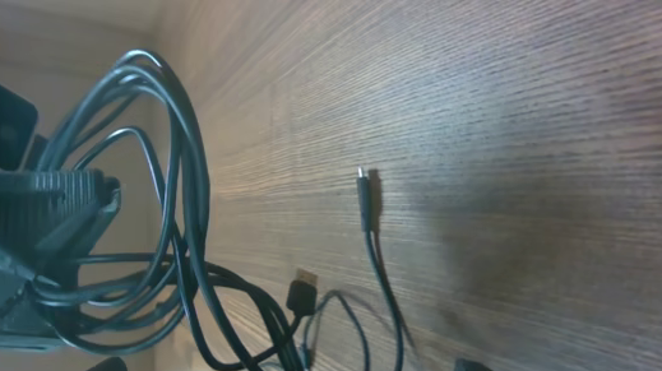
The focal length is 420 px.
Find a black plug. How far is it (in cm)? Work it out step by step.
Location: (301, 301)
Opposite edges: (298, 315), (308, 273)
Size in pixels = √((308 - 298)² + (315 - 273)²) = 43 px
Actual size ≈ 3.5 cm
Depth = focal length · actual size / size in pixels = 420 · 3.5 / 43 = 34.2 cm
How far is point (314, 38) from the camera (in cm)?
31.7
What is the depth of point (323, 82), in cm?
30.8
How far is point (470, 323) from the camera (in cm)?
20.0
